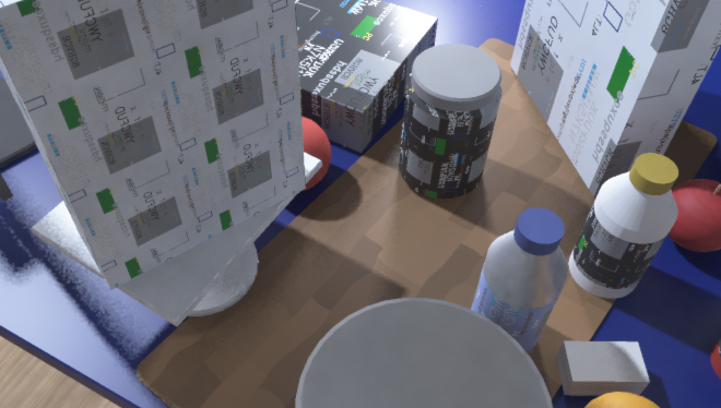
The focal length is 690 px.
Query: Looking at this photo, is the box at pixel column 149, row 78 or the bottle at pixel column 625, row 228 farther from where the picture was taken?
Result: the bottle
Query: Find the distance between the point at column 429, row 111 and the camera. In centimeters, please.
Result: around 57.3 centimeters
Query: Who's farther from the camera here, the block at pixel column 601, row 368 or the point at column 332, row 180?
Result: the point at column 332, row 180
